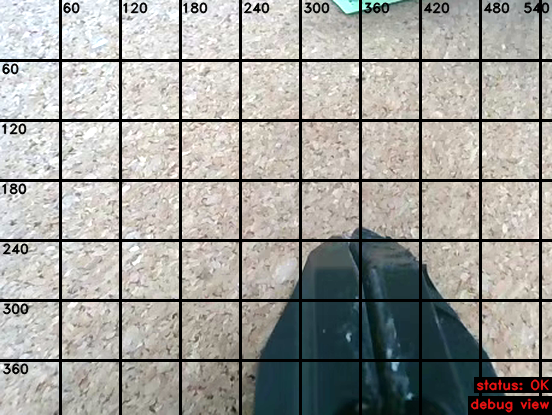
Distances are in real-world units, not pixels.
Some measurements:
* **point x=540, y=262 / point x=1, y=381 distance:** 11.4 centimetres
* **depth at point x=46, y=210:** 11.4 centimetres
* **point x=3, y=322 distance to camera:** 9.9 centimetres
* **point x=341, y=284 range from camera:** 7.8 centimetres
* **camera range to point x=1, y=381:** 9.3 centimetres
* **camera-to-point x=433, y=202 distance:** 11.2 centimetres
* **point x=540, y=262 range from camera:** 10.2 centimetres
